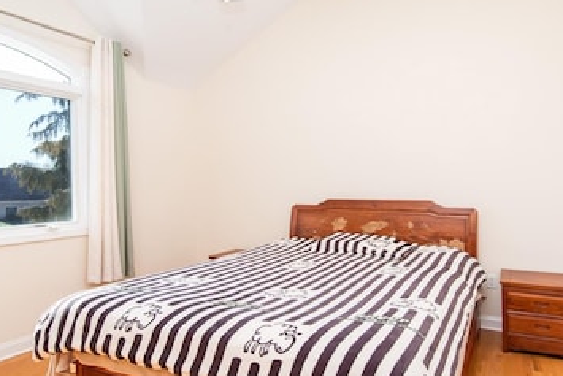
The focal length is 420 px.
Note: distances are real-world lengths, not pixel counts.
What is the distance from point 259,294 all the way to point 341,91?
2494 mm

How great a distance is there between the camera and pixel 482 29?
3.42 metres

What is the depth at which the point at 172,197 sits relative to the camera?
182 inches

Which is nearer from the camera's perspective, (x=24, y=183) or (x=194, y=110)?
(x=24, y=183)

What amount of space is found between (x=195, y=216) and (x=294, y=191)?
1.31 metres

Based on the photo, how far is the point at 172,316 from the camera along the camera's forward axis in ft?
5.96

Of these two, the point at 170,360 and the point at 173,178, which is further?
the point at 173,178

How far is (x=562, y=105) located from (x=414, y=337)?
2.59 meters

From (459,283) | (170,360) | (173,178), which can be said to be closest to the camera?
(170,360)

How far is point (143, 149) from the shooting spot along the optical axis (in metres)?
4.31

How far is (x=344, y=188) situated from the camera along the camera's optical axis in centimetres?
402

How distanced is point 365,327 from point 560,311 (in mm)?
1909

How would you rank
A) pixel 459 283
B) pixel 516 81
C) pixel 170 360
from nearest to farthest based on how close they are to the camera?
1. pixel 170 360
2. pixel 459 283
3. pixel 516 81

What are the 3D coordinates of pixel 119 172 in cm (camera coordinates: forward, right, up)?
(388, -144, 14)

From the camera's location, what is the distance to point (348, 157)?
13.2 feet

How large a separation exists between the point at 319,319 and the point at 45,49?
3.15m

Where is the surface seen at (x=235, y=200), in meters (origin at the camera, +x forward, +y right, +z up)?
(4.68, -0.49, -0.15)

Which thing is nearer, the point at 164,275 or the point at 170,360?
the point at 170,360

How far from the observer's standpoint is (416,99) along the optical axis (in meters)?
3.68

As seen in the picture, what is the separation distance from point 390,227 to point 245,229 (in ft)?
5.56

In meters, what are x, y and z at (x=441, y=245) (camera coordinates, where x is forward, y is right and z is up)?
(3.40, 1.36, -0.48)

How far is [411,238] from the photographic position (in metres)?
3.55

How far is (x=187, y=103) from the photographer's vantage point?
4849 mm
